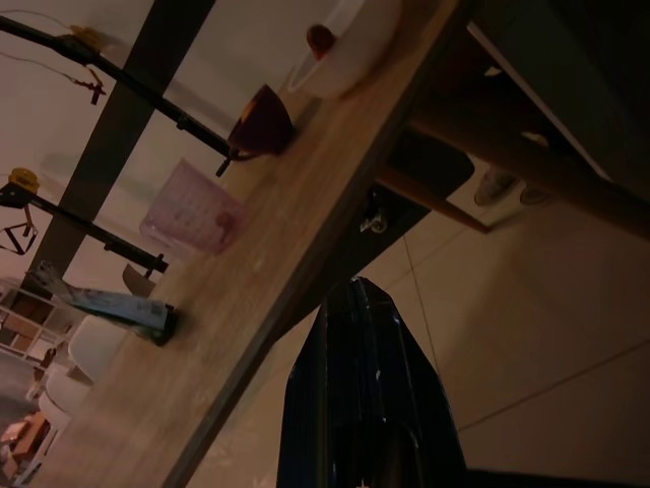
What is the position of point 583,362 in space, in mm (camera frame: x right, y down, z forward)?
(513, 230, 807)

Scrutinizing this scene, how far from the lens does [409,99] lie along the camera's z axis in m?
0.316

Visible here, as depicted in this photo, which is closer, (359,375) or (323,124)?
(359,375)

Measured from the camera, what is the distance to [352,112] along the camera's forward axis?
37.8 cm

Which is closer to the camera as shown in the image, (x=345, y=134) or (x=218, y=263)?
(x=345, y=134)

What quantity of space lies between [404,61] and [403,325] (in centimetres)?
30.7

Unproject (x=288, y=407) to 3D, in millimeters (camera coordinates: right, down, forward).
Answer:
(-7, 28, 72)

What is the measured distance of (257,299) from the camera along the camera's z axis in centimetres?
34.7

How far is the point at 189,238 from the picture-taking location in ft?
1.629

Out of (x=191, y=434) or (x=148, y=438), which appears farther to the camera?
(x=148, y=438)

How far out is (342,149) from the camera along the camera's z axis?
35.5 centimetres

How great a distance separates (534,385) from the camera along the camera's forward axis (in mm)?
826

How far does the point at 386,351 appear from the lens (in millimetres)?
75

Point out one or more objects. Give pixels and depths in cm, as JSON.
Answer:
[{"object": "red cup", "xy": [262, 116], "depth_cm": 47.1}]

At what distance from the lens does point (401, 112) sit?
317 millimetres

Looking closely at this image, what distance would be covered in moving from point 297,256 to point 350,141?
110 mm

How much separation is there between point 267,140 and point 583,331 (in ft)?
2.423

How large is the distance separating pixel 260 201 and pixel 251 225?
0.111 ft
